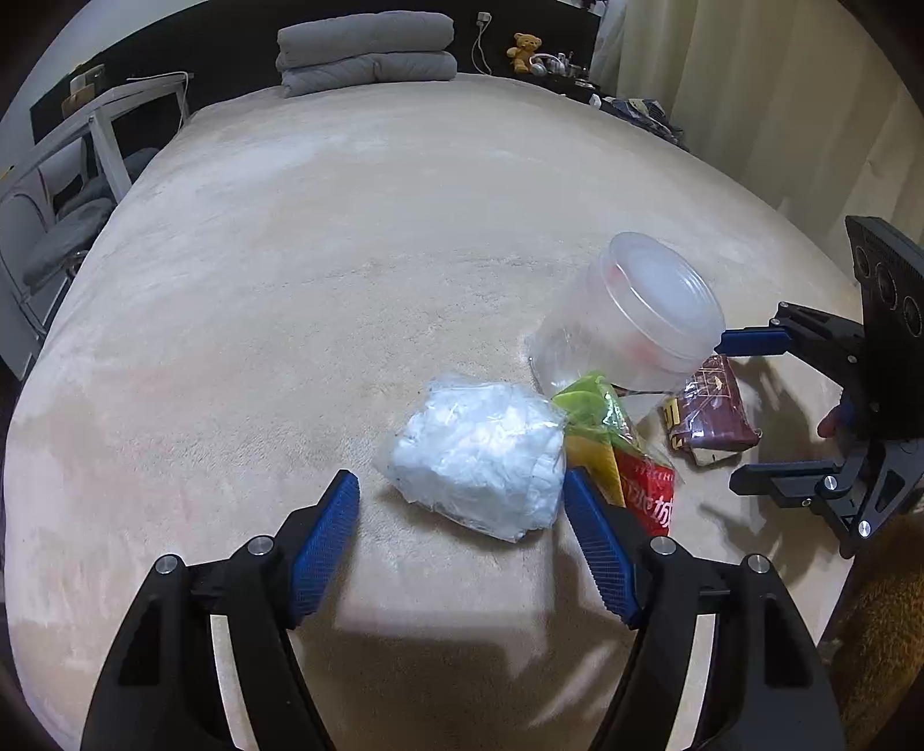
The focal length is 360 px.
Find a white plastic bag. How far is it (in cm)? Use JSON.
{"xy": [479, 457], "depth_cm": 10.2}
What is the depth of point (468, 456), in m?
0.102
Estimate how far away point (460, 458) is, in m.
0.102
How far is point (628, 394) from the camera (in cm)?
12.7
